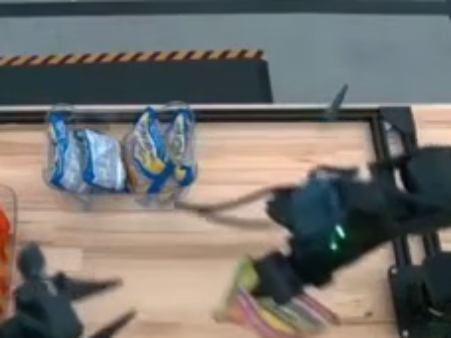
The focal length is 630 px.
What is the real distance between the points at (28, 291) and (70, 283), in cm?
6.8
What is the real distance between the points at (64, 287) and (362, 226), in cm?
30.3
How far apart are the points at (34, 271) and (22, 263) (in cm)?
1.6
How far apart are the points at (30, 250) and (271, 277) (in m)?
0.25
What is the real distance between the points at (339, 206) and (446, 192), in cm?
10.0
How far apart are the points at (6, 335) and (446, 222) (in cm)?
43.1
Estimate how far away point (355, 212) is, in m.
0.59
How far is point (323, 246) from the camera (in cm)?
67.7
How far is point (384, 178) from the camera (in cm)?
61.5
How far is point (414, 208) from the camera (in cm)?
60.5
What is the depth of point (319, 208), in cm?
59.8
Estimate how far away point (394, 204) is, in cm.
60.2
